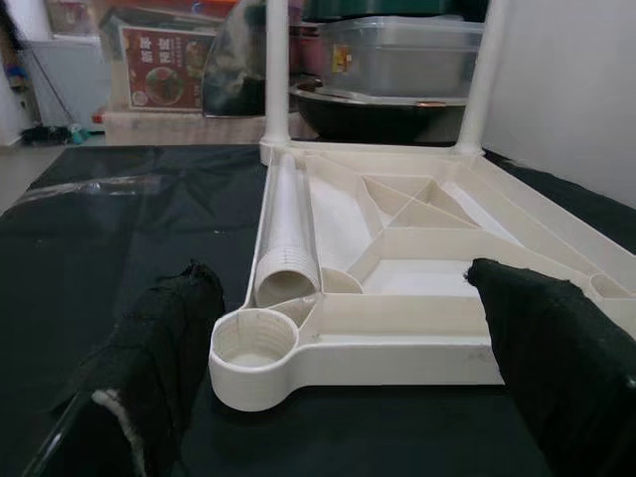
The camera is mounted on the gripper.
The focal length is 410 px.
* **distance from camera to the surface at (173, 26):** 37.2 inches
* **farther from viewpoint the surface at (482, 223) vs the surface at (601, 419):** The surface at (482, 223)
* **sensor-to-surface at (358, 402) distance:** 9.5 inches
* **nearer the camera, the surface at (214, 125) or the surface at (539, 282):** The surface at (539, 282)
* **the surface at (304, 320) camera range:** 10.0 inches
* **Distance (the surface at (601, 419), the surface at (358, 402)):** 7.6 inches
